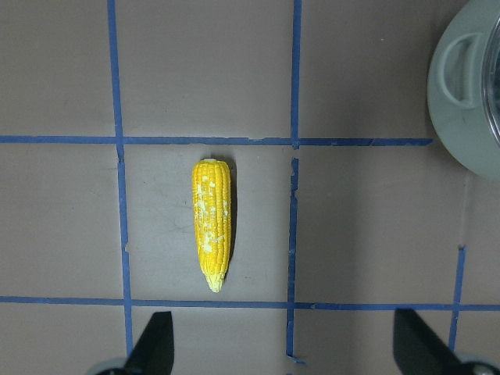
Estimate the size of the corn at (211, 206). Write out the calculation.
Physical size ≈ 18.7 cm
Edges: (210, 158), (213, 291)
Size in pixels = √((213 − 210)² + (291 − 158)²) = 133 px
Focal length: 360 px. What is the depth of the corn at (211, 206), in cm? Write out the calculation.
Distance from the camera = focal length × physical size ÷ size in pixels = 360 × 18.7 ÷ 133 = 50.6 cm
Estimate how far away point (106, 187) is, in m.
0.509
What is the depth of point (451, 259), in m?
0.514
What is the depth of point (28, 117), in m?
0.494
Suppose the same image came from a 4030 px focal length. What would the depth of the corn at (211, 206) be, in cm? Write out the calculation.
Distance from the camera = focal length × physical size ÷ size in pixels = 4030 × 18.7 ÷ 133 = 566.6 cm
